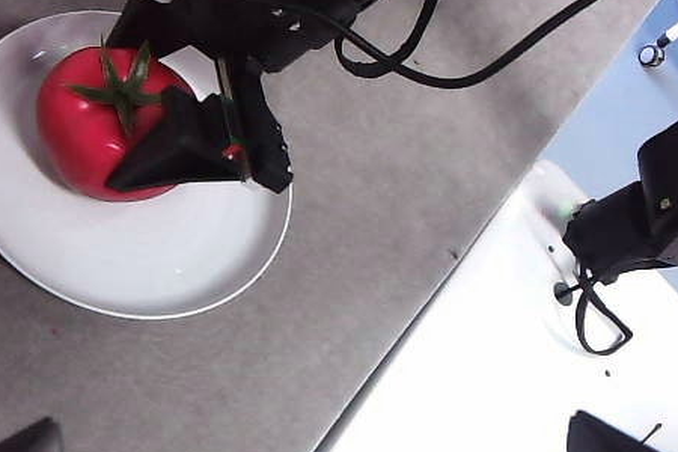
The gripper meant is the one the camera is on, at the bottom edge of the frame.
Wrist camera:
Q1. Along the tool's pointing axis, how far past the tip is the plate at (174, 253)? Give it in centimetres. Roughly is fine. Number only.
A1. 26

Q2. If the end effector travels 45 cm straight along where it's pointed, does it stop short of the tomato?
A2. Nope.

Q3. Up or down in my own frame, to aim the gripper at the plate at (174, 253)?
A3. down

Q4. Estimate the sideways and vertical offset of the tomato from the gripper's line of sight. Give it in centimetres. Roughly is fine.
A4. left: 11 and up: 4

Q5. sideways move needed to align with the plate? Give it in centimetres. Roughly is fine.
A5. left: 8

